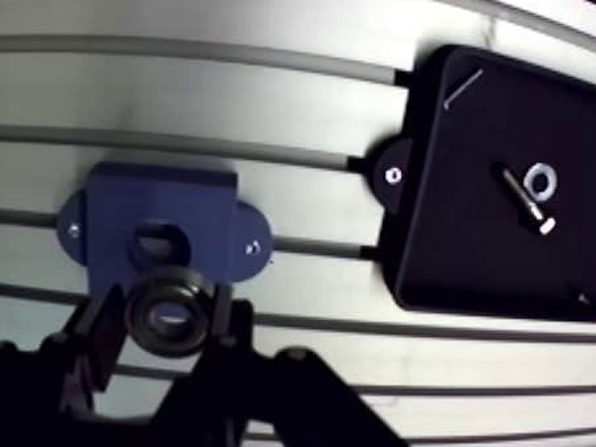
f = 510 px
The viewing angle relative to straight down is 23 degrees.
